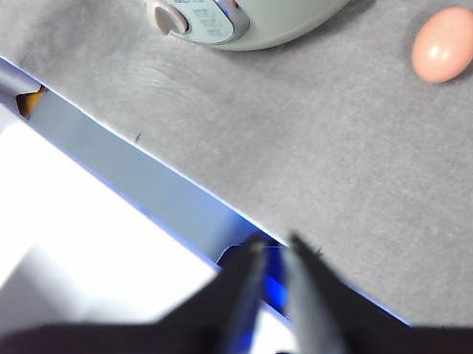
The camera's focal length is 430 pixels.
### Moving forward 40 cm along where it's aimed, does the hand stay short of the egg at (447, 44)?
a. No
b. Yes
a

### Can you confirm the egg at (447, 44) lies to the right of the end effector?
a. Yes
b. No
a

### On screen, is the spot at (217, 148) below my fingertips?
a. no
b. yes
a

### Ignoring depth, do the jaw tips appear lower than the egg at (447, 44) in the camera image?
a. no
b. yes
b

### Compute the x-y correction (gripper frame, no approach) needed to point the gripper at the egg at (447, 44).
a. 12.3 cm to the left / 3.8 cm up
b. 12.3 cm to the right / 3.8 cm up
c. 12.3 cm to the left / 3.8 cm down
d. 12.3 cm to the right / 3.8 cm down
b

